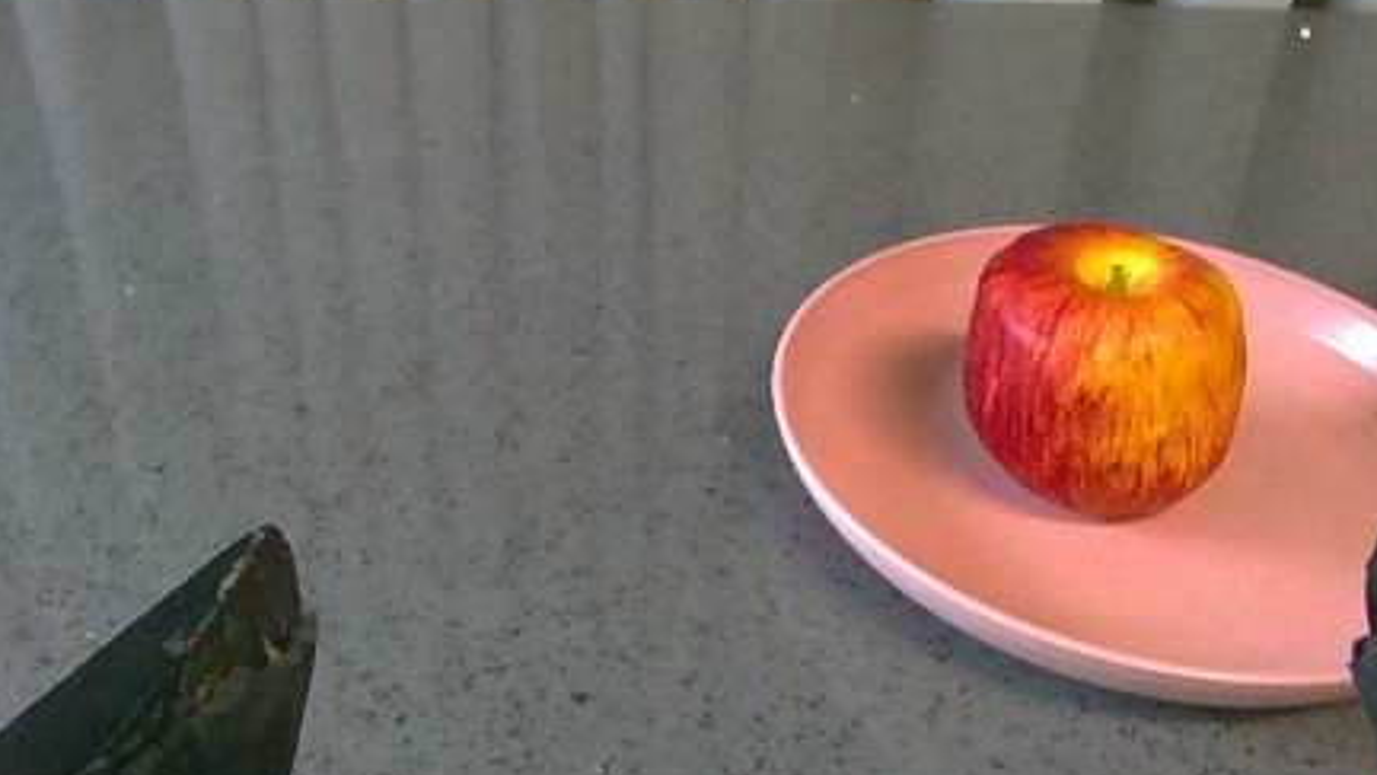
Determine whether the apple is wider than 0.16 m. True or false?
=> false
